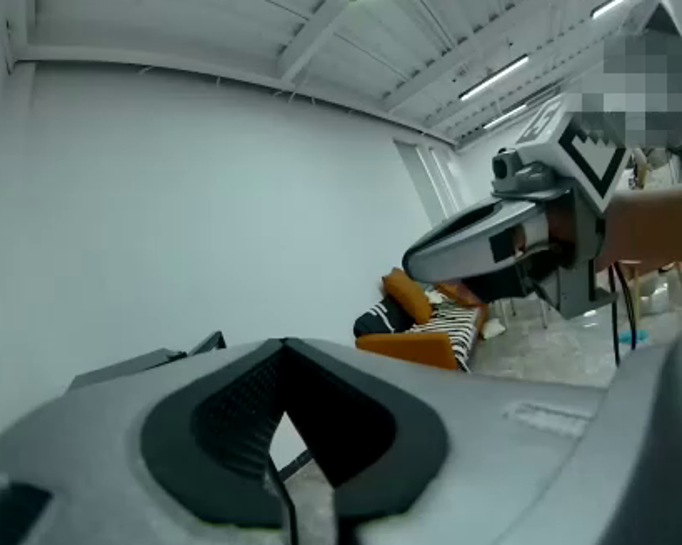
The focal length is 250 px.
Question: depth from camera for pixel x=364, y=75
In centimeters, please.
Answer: Roughly 221.2 cm from the viewpoint.

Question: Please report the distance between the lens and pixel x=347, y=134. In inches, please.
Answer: That's 96.3 in.

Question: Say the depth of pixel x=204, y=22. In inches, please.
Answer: I'd say 35.7 in.

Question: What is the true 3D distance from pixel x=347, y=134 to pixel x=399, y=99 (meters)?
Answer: About 1.018 m apart.

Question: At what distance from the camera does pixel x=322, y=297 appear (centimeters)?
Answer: Roughly 174.3 cm.

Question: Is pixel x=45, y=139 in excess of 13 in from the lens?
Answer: Yes

